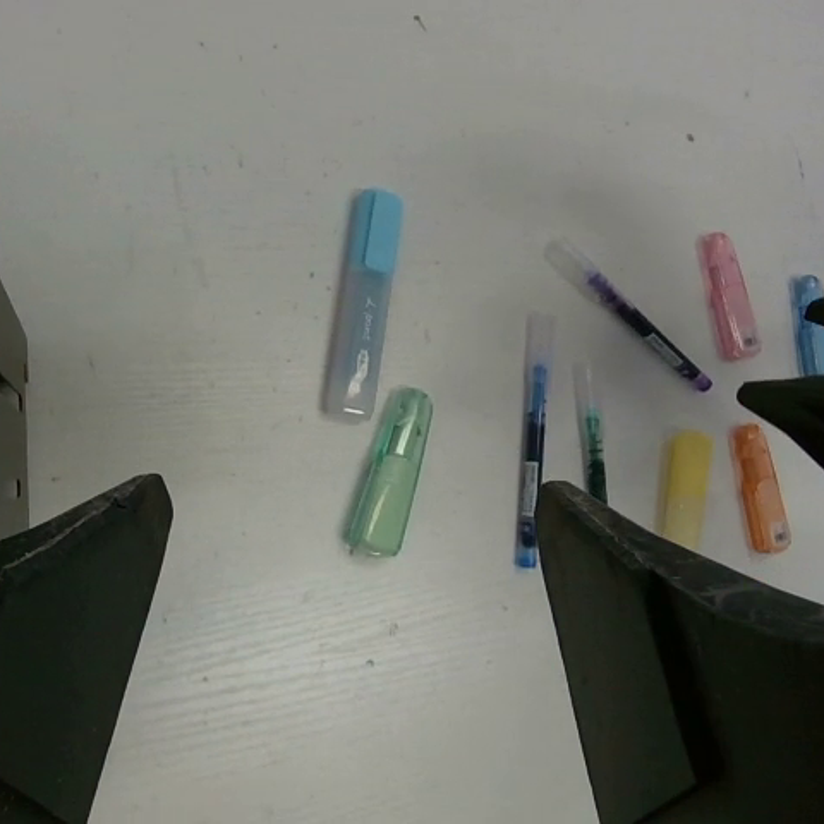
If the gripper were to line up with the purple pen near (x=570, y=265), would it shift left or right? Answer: Looks like right.
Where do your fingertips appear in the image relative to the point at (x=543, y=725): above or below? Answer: The fingertips appear above the point at (x=543, y=725) in the image.
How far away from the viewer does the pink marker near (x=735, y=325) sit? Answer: 0.435 m or so.
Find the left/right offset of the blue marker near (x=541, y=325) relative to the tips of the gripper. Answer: About 0.101 m right, I think.
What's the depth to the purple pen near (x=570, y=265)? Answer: About 0.400 m from the camera.
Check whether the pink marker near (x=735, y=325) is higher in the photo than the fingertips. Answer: Yes.
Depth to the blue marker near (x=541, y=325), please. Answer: 0.388 m or so.
